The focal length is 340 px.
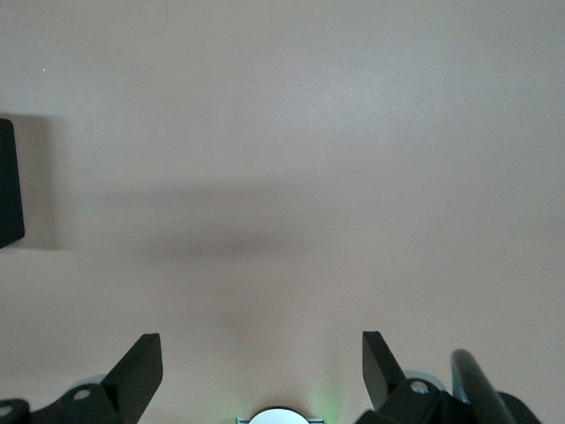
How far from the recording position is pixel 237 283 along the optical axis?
65.8 cm

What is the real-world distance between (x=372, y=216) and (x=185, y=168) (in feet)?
1.140

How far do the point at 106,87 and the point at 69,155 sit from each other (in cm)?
14.3

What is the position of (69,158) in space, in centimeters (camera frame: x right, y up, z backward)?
(-39.3, 10.0, -61.8)

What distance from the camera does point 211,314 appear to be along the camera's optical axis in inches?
26.63

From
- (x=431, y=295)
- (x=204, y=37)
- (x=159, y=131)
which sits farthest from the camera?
(x=431, y=295)

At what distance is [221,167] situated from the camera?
60.9cm

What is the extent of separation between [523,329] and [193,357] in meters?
0.652

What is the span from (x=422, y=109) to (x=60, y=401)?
1.975 feet

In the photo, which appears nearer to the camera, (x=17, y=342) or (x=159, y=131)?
(x=159, y=131)

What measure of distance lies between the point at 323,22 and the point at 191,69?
0.759 feet

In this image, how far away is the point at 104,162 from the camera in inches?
24.27

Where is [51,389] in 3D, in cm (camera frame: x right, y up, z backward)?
(-50.6, -38.3, -73.5)

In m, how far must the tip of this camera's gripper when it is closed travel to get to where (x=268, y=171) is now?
0.463

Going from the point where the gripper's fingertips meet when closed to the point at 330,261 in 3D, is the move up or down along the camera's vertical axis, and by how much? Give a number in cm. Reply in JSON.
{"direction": "down", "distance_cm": 2.9}

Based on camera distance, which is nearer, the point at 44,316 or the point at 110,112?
the point at 110,112

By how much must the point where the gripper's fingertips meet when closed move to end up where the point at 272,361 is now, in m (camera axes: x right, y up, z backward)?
(-0.015, -0.243, -0.531)

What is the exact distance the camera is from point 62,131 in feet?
1.991

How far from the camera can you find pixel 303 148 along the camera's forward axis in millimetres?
595

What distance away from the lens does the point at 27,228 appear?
65.1 centimetres

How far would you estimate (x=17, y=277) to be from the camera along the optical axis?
67.7cm

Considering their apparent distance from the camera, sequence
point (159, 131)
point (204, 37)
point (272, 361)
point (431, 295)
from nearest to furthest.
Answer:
point (204, 37) < point (159, 131) < point (431, 295) < point (272, 361)

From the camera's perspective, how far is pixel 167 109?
1.937ft

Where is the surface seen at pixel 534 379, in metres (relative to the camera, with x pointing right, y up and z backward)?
(0.498, -0.331, -0.675)

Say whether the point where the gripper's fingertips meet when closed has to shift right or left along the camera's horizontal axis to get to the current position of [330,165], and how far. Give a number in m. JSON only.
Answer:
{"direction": "right", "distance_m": 0.091}

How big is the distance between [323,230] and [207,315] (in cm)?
28.7
